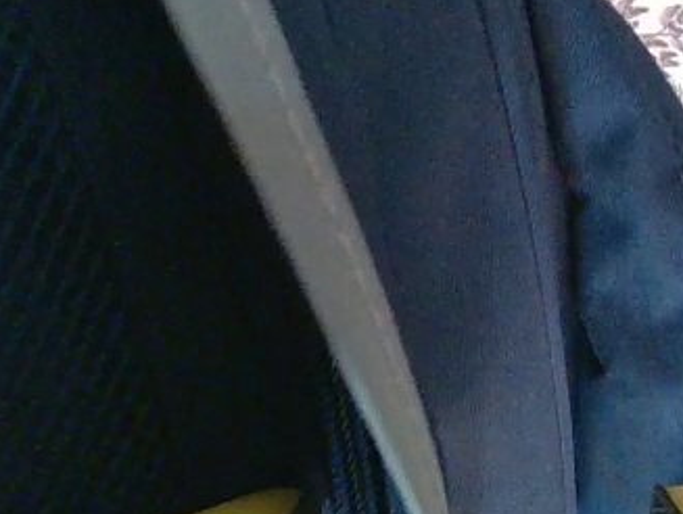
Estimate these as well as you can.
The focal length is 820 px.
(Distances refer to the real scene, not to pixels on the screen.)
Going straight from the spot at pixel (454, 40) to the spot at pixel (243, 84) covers 4 cm.
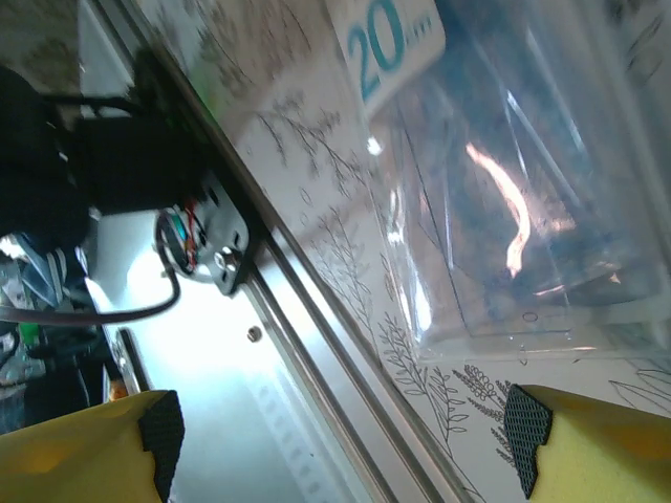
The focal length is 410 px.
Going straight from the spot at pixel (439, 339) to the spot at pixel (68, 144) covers 23 cm.
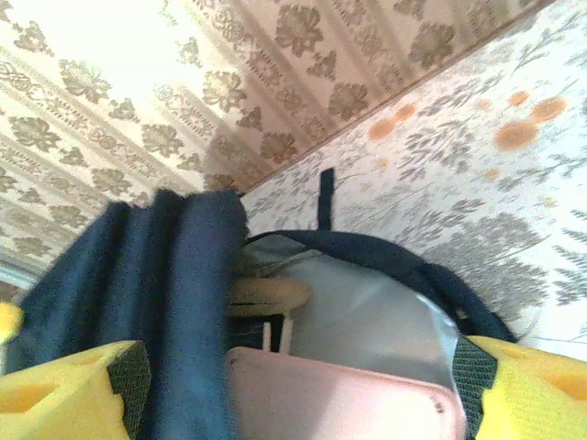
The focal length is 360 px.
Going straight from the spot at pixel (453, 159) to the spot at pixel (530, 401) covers 40 cm.
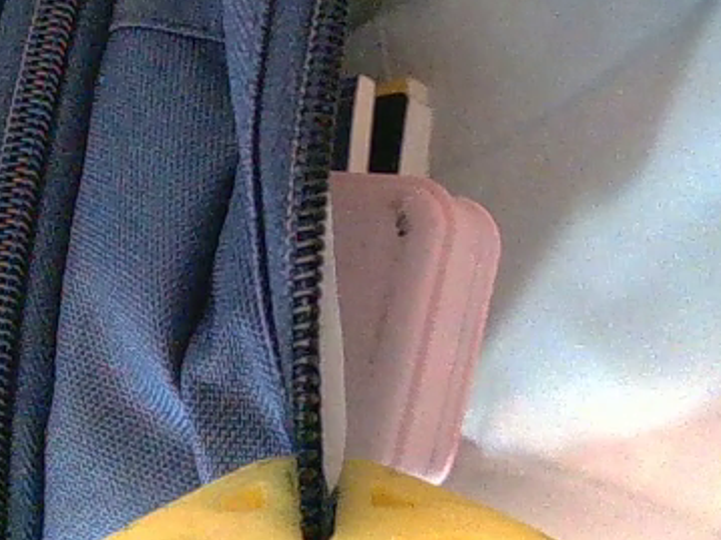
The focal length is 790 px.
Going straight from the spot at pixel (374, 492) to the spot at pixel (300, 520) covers 1 cm.
